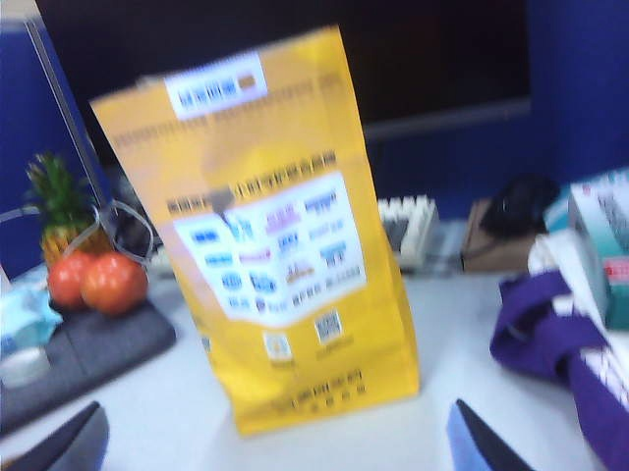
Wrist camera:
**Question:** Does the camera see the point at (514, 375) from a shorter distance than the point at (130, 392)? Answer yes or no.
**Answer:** yes

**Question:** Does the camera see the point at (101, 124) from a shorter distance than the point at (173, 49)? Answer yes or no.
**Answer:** yes

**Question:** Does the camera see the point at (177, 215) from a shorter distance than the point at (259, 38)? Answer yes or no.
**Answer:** yes

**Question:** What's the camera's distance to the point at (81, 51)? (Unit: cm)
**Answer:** about 63.1 cm

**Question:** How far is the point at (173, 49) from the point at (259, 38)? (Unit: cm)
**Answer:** about 12.6 cm

